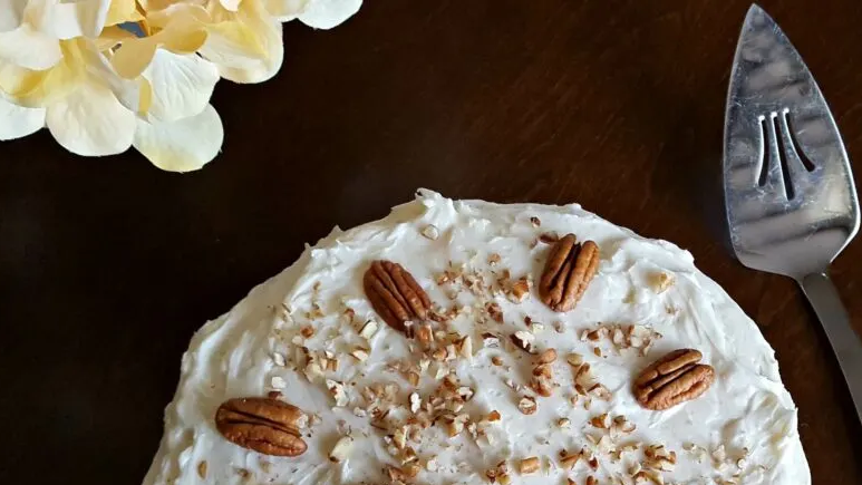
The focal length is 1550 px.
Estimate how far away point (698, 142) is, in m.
0.648
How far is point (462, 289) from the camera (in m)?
0.532
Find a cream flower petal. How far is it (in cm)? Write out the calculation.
Position in the image: (181, 141)
Edge pixels: (134, 146), (221, 134)
Size in pixels = sqrt((221 - 134)^2 + (146 - 134)^2) = 88 px
True size: about 3.0 cm
Distance = focal length * true size / size in pixels = 1550 * 3.0 / 88 = 52.8 cm
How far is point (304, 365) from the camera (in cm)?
52.0
